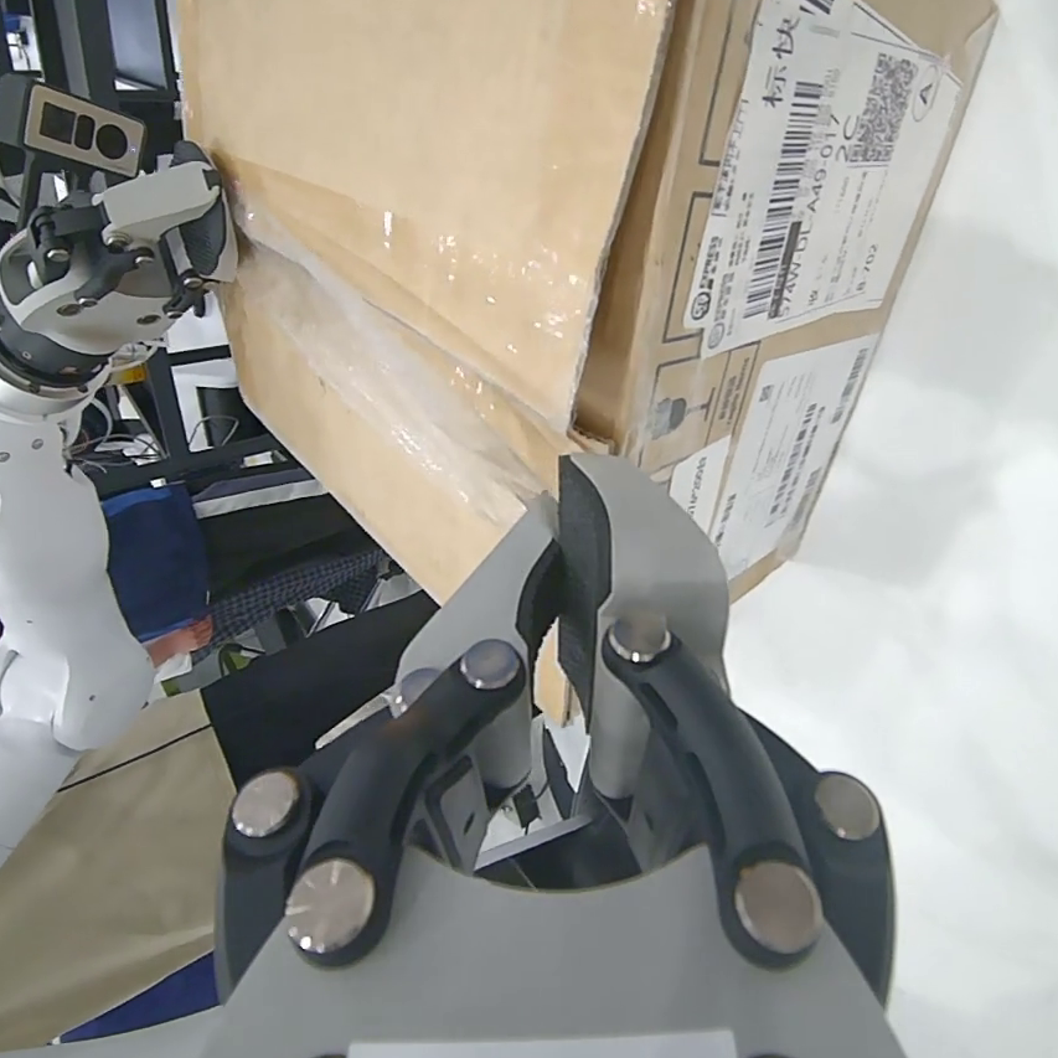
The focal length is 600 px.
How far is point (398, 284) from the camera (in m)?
0.180
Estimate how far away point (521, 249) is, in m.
0.136
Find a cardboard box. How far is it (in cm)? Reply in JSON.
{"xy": [608, 103], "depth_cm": 11.0}
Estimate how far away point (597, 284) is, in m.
0.123
